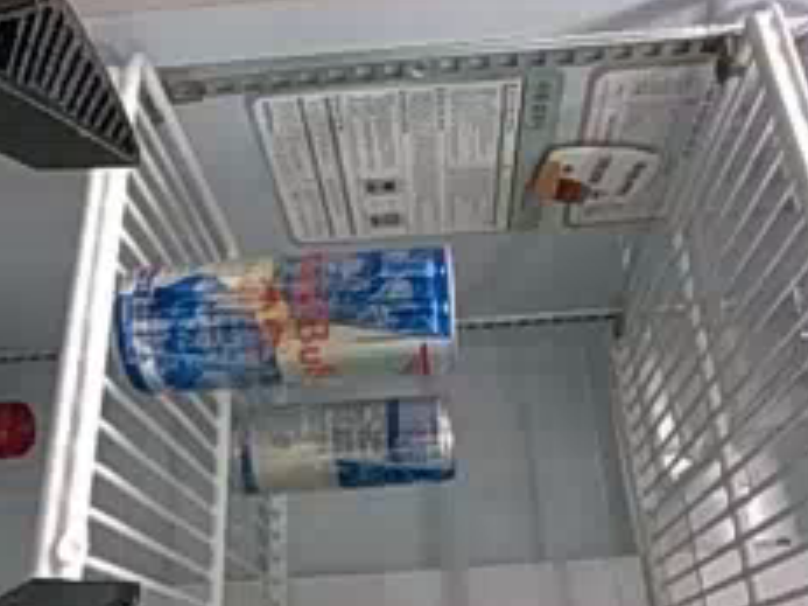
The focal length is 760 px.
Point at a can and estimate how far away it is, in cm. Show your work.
Position in the image: (313, 317)
Endpoints: (116, 331), (451, 310)
Size in pixels = √((451 - 116)² + (331 - 310)²) = 336 px
Real size ≈ 12.9 cm
Distance from the camera = focal length · real size / size in pixels = 760 · 12.9 / 336 = 29.2 cm
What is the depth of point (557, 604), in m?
0.549
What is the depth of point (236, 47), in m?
0.357
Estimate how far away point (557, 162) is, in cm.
43.6
